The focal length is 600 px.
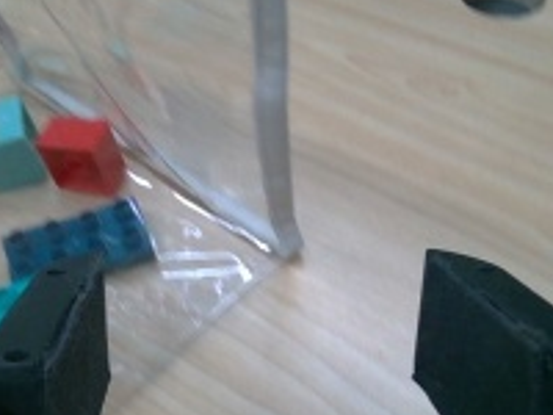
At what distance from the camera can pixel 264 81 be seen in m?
0.183

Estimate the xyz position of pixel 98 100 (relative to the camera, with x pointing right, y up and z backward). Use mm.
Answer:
(-96, 57, -320)

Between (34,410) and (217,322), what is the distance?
18.5 cm

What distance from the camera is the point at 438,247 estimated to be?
0.271 meters

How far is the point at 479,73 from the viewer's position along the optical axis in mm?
343

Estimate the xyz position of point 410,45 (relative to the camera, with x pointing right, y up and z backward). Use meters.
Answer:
(0.075, 0.091, -0.359)

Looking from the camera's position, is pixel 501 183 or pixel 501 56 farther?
pixel 501 56

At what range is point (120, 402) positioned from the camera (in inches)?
8.87

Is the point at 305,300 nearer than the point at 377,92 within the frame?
Yes

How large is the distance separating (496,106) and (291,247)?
142mm

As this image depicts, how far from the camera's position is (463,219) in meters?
0.281

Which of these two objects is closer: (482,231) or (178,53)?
(178,53)

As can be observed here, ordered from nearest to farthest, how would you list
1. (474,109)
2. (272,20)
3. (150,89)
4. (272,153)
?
(272,20) → (272,153) → (150,89) → (474,109)

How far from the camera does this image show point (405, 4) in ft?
1.262

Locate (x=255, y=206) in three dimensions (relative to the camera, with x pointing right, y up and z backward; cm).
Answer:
(-1.0, 0.0, -26.6)

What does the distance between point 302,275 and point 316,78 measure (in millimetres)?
130

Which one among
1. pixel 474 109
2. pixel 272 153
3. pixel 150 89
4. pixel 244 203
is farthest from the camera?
pixel 474 109

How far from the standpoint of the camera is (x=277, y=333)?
0.245 metres

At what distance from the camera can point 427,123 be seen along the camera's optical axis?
12.58 inches

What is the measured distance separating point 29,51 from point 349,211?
19.8 centimetres

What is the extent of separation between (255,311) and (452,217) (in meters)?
0.100

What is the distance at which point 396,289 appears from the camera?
25.8 centimetres

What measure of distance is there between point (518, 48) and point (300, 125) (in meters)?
0.134
